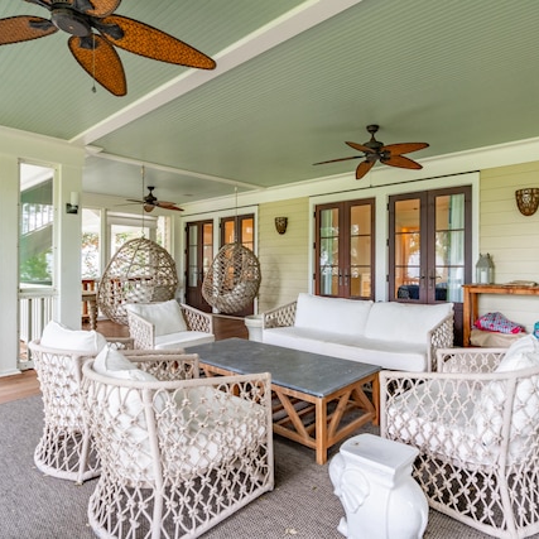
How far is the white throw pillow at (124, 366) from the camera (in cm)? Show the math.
Opposite edges: (106, 344), (151, 381)
Physical span: about 27.4 cm
Apparent span = sqrt((151 - 106)^2 + (381 - 344)^2) = 58 px
Focal length: about 380 px
Distance = focal length * physical span / apparent span = 380 * 27.4 / 58 = 179.5 cm
